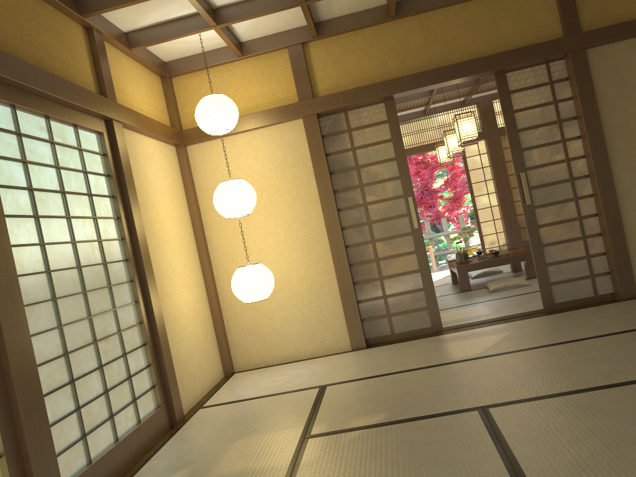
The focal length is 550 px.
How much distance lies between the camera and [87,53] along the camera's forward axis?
3.86m

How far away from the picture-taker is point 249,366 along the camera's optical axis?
530cm

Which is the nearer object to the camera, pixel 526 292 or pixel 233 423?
pixel 233 423

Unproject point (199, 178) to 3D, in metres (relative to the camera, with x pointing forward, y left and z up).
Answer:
(5.30, 1.15, 0.58)

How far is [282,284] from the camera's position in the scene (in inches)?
206

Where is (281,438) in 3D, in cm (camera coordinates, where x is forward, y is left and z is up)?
(319, 21, -116)

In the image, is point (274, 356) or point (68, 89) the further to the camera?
point (274, 356)

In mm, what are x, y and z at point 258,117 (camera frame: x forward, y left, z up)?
(5148, 554, 1135)

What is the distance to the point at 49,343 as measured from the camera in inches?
111

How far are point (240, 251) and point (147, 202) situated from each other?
1.19 meters

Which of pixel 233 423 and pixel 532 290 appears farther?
pixel 532 290

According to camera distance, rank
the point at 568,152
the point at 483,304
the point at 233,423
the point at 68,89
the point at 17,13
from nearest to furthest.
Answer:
1. the point at 17,13
2. the point at 68,89
3. the point at 233,423
4. the point at 568,152
5. the point at 483,304

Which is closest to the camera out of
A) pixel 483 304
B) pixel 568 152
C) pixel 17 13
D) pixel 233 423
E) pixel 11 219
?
pixel 11 219

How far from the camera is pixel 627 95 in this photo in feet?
15.8

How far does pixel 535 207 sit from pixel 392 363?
79.4 inches

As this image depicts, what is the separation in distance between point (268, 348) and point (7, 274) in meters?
3.04

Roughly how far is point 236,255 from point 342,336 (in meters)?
1.26

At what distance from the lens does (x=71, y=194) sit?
331 centimetres

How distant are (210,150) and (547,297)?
11.3 ft

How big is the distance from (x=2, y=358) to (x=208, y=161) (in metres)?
3.15

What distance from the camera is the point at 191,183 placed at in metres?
5.23

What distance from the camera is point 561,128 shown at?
16.5 ft

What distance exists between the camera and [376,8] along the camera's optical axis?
4990 mm
